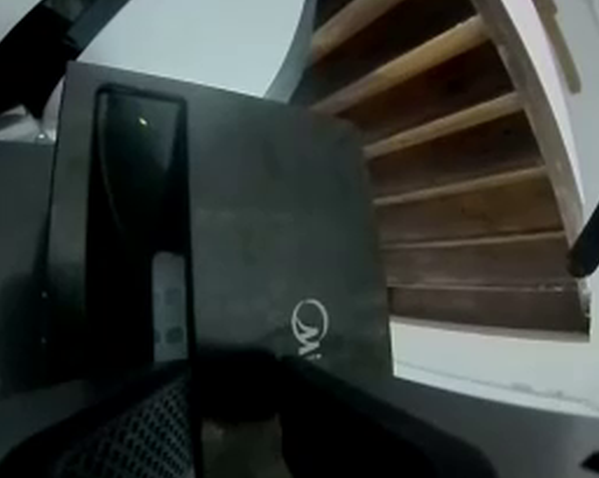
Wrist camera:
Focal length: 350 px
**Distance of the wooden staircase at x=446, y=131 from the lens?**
The estimated depth of the wooden staircase at x=446, y=131 from the camera is 1.44 metres.

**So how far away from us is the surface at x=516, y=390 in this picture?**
The surface at x=516, y=390 has a depth from the camera of 1.54 metres.

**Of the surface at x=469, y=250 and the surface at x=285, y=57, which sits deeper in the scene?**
Looking at the surface at x=469, y=250 and the surface at x=285, y=57, the one further back is the surface at x=469, y=250.

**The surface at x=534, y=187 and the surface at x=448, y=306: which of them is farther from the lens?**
Given the surface at x=534, y=187 and the surface at x=448, y=306, the farther one from the lens is the surface at x=448, y=306.

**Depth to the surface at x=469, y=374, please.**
In camera coordinates, the surface at x=469, y=374 has a depth of 1.74 metres.

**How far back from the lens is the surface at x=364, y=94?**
Seen from the camera, the surface at x=364, y=94 lies at a depth of 1.54 metres.

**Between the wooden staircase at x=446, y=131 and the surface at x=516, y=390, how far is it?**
The estimated distance from the wooden staircase at x=446, y=131 to the surface at x=516, y=390 is 1.22 metres.

